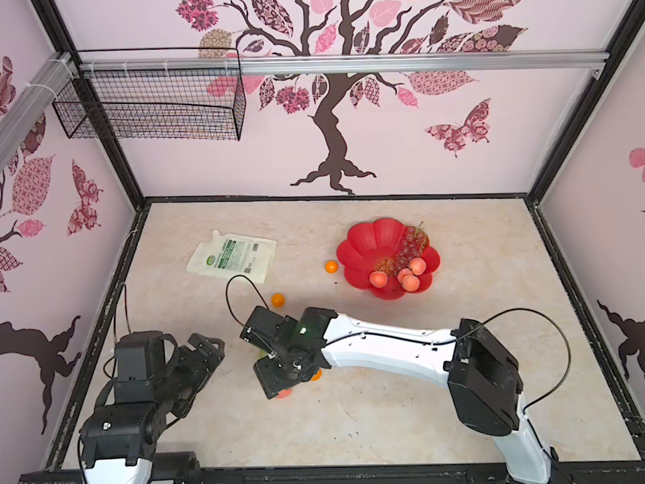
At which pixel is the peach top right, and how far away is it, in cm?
(417, 266), 103.1 cm
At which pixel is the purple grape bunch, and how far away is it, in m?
(415, 240), 1.058 m
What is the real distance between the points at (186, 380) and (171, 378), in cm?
2.6
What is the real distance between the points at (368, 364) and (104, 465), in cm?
33.8
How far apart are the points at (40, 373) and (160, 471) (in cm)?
37.8
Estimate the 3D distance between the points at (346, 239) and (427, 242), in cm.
20.6
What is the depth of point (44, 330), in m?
0.850
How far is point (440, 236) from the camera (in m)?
1.152
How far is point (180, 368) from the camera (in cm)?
66.1
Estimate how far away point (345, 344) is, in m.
0.567
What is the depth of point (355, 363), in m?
0.586
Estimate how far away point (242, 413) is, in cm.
85.8
